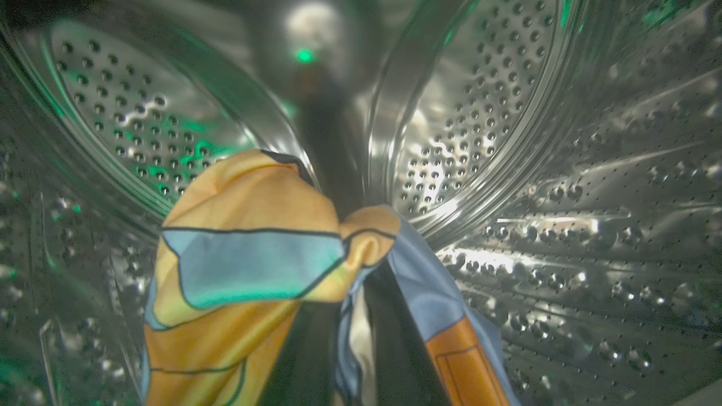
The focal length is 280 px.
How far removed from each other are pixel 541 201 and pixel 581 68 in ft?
0.413

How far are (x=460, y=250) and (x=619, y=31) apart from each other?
238 millimetres

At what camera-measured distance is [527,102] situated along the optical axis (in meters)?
0.268

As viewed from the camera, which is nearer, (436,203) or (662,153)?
(662,153)

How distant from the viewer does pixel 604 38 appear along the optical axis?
22.0 cm

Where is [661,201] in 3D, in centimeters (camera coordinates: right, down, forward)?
(21.9, 0.5, 18.9)

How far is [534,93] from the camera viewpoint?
26.3 cm

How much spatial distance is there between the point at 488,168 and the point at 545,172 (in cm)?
5.4

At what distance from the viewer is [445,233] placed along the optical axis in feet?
1.064

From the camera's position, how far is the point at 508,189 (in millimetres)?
296

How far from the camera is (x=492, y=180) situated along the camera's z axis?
30.3 centimetres

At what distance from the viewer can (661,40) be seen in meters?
0.189

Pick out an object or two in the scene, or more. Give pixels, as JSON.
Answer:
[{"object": "clothes", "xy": [249, 264]}]

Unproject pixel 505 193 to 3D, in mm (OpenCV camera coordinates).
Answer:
(159, -2, 298)

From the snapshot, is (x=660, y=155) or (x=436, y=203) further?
(x=436, y=203)

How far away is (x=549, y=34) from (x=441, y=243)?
0.231 metres

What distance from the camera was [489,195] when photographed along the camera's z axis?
0.307 m
